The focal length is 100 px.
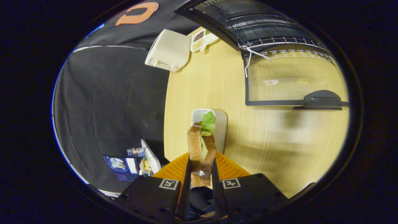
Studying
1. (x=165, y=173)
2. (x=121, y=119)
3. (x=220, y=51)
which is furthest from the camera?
(x=121, y=119)

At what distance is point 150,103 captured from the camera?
1101mm

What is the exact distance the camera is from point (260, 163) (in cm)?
14.9

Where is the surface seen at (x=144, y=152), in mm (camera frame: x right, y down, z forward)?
(-823, 639, 1144)

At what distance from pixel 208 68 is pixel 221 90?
10.6 centimetres

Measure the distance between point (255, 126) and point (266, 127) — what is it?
0.02m

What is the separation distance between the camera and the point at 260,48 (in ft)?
0.45

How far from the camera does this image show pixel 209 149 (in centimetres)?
12.0

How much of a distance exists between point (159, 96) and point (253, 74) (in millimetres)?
1153

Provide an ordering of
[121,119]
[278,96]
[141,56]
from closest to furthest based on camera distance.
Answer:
1. [278,96]
2. [141,56]
3. [121,119]

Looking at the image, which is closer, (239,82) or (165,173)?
(165,173)

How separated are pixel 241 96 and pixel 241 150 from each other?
131 mm

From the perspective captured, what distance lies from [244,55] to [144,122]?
4.271ft

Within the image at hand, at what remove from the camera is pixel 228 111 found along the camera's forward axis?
0.719ft

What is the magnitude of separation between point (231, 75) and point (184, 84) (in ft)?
0.65

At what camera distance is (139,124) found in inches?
43.38

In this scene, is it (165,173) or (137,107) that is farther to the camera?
(137,107)

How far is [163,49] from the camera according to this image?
0.24m

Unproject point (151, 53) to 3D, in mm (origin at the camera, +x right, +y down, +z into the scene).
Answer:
(-165, -227, 238)

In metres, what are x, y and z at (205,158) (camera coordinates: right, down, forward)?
(0.005, 0.064, 0.113)

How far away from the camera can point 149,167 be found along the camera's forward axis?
1050 mm

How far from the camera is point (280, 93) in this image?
13.6cm

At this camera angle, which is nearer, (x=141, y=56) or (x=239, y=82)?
(x=239, y=82)
